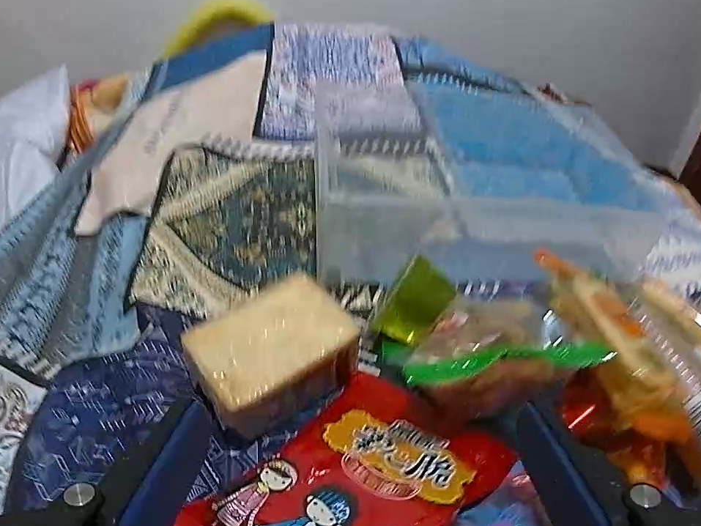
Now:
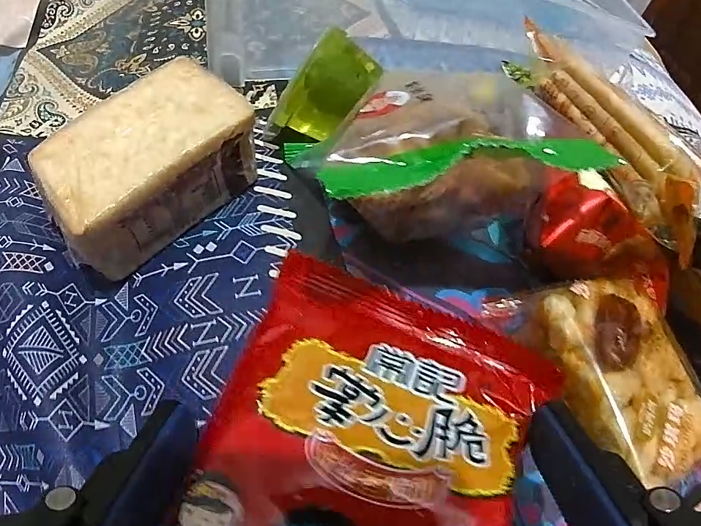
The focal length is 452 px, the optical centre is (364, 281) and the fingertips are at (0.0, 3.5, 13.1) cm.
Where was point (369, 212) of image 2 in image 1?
[437, 397]
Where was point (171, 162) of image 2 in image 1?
[302, 365]
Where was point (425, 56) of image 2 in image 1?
[488, 258]
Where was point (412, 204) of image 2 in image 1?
[466, 391]
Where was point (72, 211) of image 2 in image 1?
[227, 392]
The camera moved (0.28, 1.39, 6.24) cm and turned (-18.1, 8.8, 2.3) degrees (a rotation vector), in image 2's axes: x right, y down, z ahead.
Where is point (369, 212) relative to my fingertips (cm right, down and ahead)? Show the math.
Match in image 1: (437, 397)
Lens distortion: too large to triangulate
Depth ≈ 13.7 cm
Right of the camera = (x - centre x) · depth / focal length = (369 - 364) · 13.7 / 452 = 0.2 cm
Down from the camera = (y - centre y) · depth / focal length = (212 - 281) · 13.7 / 452 = -2.1 cm
From the fingertips = (right, down, depth) - fingertips = (0.2, -2.1, 13.7) - (0.0, 3.5, 13.1) = (0.2, -5.6, 0.6) cm
Between the fingers? no
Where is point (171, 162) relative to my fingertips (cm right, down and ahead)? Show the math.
Match in image 1: (302, 365)
Lens distortion: too large to triangulate
Depth ≈ 12.6 cm
Right of the camera ≈ -5.9 cm
Down from the camera ≈ -3.7 cm
From the fingertips = (right, down, depth) - fingertips = (-5.9, -3.7, 12.6) - (0.0, 3.5, 13.1) = (-5.9, -7.2, -0.5) cm
Between the fingers? no
